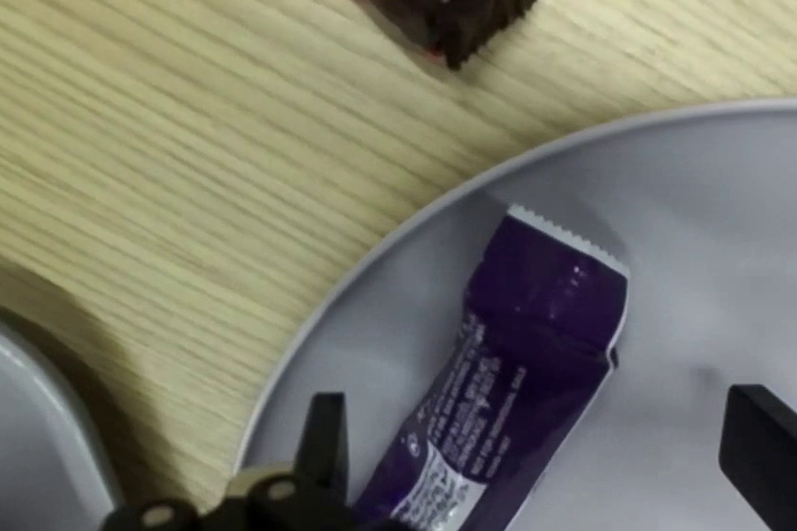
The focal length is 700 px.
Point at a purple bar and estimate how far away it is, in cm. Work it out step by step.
Position in the image: (498, 404)
Edge pixels: (446, 364), (571, 429)
Apparent size = √((571 − 446)² + (429 − 364)²) = 141 px
Real size ≈ 3.3 cm
Depth = focal length × real size / apparent size = 700 × 3.3 / 141 = 16.4 cm
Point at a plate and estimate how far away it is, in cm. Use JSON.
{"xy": [791, 259], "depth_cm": 16.5}
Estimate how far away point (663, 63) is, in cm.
16.1
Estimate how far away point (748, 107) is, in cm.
14.7
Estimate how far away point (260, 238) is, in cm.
18.6
